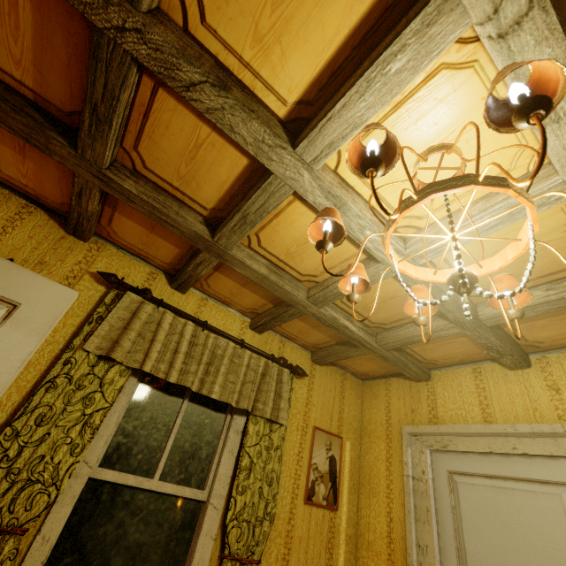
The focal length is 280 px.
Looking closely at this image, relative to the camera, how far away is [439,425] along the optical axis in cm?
260

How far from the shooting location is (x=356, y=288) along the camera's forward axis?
1.42 meters

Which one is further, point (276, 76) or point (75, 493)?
point (75, 493)

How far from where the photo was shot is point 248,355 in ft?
8.34

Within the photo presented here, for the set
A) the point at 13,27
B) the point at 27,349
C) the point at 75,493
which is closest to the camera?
the point at 27,349

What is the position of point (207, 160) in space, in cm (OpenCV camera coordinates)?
(-41, -67, 154)

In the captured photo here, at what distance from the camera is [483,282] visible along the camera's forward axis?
185cm

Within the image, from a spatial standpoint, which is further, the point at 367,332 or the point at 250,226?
the point at 367,332

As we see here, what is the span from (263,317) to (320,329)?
0.58 metres

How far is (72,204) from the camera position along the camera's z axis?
6.20 ft

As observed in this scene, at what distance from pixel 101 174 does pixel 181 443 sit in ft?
6.45

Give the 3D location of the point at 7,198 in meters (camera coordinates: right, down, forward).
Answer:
(-1.96, -0.60, 2.01)

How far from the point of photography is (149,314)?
2162 millimetres

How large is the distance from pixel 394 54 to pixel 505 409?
8.84ft

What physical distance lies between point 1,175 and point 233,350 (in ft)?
6.86

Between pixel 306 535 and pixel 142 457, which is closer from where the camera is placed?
pixel 142 457

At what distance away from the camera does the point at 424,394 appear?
2.91m

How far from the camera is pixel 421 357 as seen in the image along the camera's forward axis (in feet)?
9.32

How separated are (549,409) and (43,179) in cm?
398

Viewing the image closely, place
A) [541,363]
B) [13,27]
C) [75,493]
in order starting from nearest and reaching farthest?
[13,27] < [75,493] < [541,363]

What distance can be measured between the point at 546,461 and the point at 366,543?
5.59ft

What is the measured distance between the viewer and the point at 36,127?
57.6 inches

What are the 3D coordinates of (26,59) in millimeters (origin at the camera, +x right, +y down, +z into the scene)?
(-1188, -1036, 1313)
